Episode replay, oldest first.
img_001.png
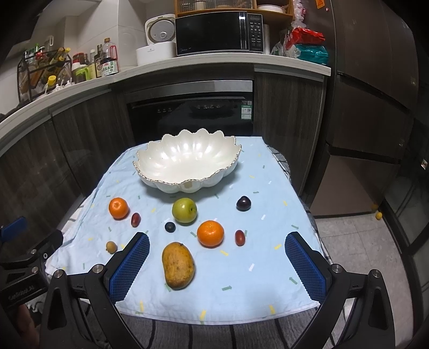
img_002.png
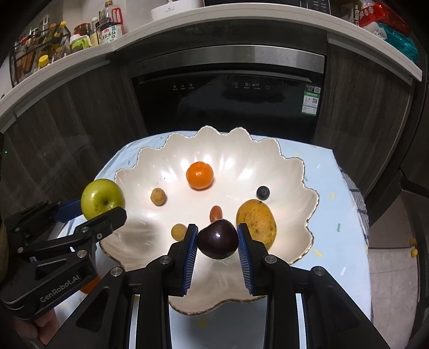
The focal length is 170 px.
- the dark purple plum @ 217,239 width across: 3 cm.
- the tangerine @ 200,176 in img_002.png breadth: 4 cm.
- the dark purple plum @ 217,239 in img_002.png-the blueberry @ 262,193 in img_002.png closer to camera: The dark purple plum.
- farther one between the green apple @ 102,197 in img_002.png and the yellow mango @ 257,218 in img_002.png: The yellow mango.
